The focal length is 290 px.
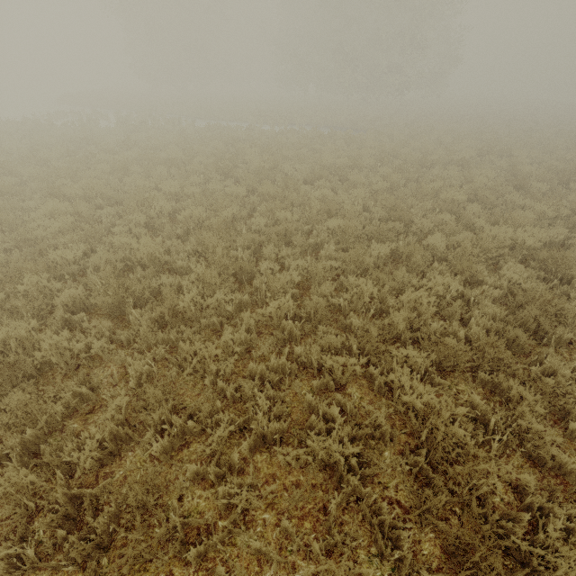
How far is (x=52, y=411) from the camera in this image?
3.24 meters

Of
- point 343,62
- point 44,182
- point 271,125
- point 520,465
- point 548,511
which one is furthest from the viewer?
point 343,62

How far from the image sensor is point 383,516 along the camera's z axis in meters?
2.69

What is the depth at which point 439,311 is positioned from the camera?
491cm

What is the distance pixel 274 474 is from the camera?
309 cm

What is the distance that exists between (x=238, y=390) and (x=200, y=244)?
345 centimetres

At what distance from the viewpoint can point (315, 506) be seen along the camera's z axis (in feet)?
9.43

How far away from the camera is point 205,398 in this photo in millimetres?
3734

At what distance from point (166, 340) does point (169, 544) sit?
8.38 ft

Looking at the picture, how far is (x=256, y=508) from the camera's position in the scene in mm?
2846

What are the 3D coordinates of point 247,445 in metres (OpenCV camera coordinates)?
(-0.44, 1.68, 3.07)

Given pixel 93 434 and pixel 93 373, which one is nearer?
pixel 93 434

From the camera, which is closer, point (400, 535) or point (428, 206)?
point (400, 535)

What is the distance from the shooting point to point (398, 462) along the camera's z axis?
3146mm

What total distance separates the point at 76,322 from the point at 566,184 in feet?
51.4

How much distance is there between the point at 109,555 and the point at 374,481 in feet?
8.46

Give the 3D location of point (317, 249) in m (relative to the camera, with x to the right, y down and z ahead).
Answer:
(0.70, -0.92, 6.92)

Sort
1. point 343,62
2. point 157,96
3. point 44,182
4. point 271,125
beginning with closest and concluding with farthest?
point 44,182 → point 271,125 → point 343,62 → point 157,96

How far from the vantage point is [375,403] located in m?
3.78

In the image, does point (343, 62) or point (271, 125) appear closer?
point (271, 125)

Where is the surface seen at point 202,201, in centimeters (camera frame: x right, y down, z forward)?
(-247, -252, 835)
